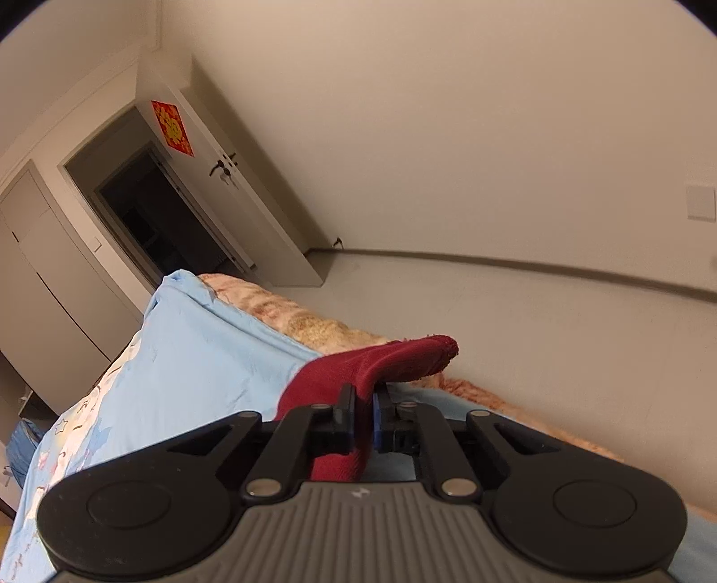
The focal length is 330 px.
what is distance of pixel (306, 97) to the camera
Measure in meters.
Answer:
Maybe 1.355 meters.
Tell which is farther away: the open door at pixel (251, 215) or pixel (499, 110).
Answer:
The open door at pixel (251, 215) lies farther out.
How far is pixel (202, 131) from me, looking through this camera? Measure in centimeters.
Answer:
Depth: 154.8 centimeters.
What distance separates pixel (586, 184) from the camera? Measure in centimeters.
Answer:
Depth: 81.2 centimeters.
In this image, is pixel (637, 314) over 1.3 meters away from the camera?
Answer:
No
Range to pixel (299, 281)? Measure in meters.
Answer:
About 2.366 meters.
